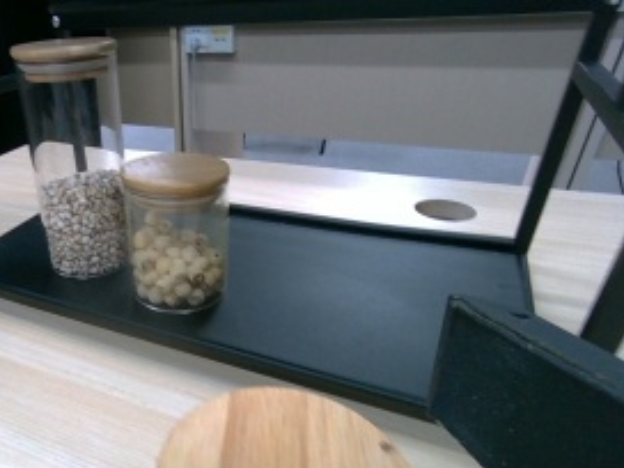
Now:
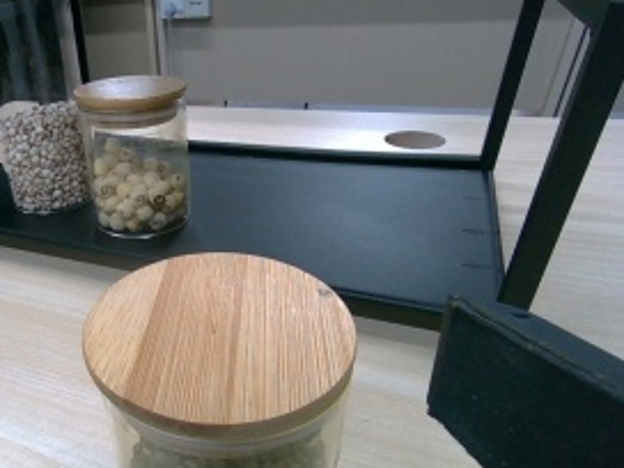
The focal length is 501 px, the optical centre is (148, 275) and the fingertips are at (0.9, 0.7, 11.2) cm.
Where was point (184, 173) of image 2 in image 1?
[222, 249]
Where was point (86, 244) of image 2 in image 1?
[124, 318]
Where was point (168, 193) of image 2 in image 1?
[207, 270]
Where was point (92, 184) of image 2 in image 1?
[131, 255]
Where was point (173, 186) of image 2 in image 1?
[211, 263]
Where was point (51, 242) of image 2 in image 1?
[90, 313]
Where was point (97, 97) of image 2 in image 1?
[144, 181]
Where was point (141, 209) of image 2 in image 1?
[180, 286]
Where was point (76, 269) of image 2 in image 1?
[113, 341]
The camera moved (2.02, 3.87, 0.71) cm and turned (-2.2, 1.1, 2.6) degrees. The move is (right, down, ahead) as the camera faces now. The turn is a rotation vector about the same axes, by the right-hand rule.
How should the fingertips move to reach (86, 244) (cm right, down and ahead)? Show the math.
Match in image 1: (124, 318)
Lens distortion: small
Corrected for the turn = (124, 318) rotated by (2.2, -1.1, -2.6) degrees = (116, 300)
Parallax in y = 300 - 244 = 56 px
Pixels from centre = 300 - 275 = 25 px
Depth = (focal length * move down - pixels from centre * move ahead) / parallax = (501 * 3.87 - 25 * 0.71) / 56 = (1938.87 - 17.75) / 56 = 1921.12 / 56 = 34.3 cm
Right of the camera = (x - centre x) * depth / focal length = (86 - 148) * 34.3 / 501 = -4.2 cm
Down from the camera = (y - centre y) * depth / focal length = (244 - 275) * 34.3 / 501 = -2.1 cm
From the fingertips = (right, down, depth) - fingertips = (-4.2, -2.1, 34.3) - (0.9, 0.7, 11.2) = (-5.1, -2.8, 23.1) cm
If I closed now, would that point be between the fingertips? no
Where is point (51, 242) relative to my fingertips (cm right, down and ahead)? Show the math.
Match in image 1: (90, 313)
Lens distortion: small
Corrected for the turn = (90, 313) rotated by (2.2, -1.1, -2.6) degrees = (82, 297)
Parallax in y = 297 - 242 = 55 px
Pixels from centre = 297 - 275 = 22 px
Depth = (focal length * move down - pixels from centre * move ahead) / parallax = (501 * 3.87 - 22 * 0.71) / 55 = (1938.87 - 15.62) / 55 = 1923.25 / 55 = 35.0 cm
Right of the camera = (x - centre x) * depth / focal length = (51 - 148) * 35.0 / 501 = -6.8 cm
Down from the camera = (y - centre y) * depth / focal length = (242 - 275) * 35.0 / 501 = -2.3 cm
From the fingertips = (right, down, depth) - fingertips = (-6.8, -2.3, 35.0) - (0.9, 0.7, 11.2) = (-7.7, -3.0, 23.8) cm
If I closed now, would that point be between the fingertips? no
